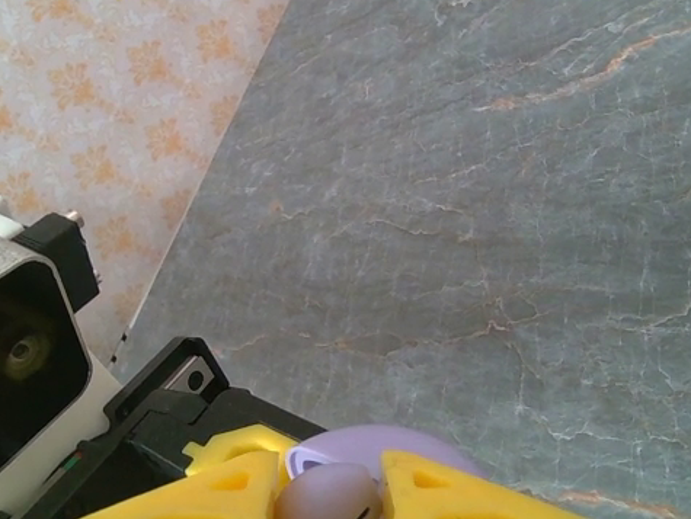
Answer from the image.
[request] What's the distance to the pale lavender stemmed earbud @ (326, 509) from the camera position, in centimeters? Format: JSON
[reply] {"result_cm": 8.4}
[request] what is distance between the spot at pixel (179, 149) and the pale lavender stemmed earbud @ (326, 509)
[centimeters] Format: JSON
[reply] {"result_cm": 71.7}
[request] depth of the spot at pixel (179, 149)
[centimeters] Format: JSON
[reply] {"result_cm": 74.3}
[request] Depth-wise, which is further back, the spot at pixel (348, 42) or the spot at pixel (93, 250)? Format: JSON
[reply] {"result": "spot at pixel (93, 250)"}
[request] Give me the difference in range between the spot at pixel (85, 166) and the spot at pixel (230, 490), the first being farther. [centimeters] Format: JSON
[reply] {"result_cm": 60.0}
